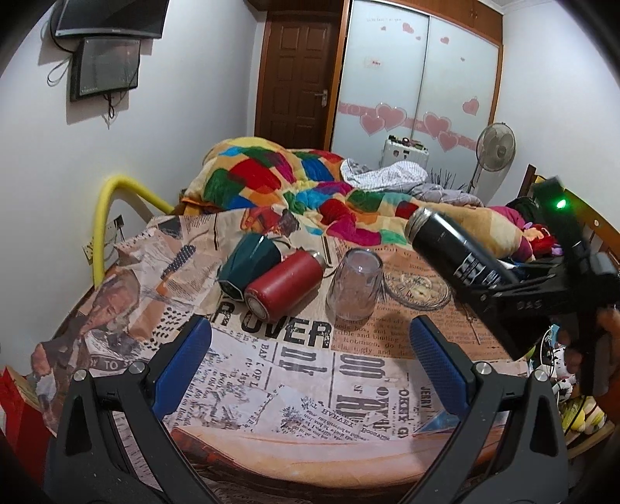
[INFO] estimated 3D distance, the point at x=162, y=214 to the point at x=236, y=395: 1.53 m
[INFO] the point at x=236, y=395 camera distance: 0.23 m
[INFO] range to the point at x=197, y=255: 0.59 m
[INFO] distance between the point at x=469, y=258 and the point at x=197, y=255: 0.60 m
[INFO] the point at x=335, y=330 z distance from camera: 0.31 m
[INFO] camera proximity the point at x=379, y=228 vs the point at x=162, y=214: the point at x=379, y=228
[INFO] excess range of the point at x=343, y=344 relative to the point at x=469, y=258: 0.09 m
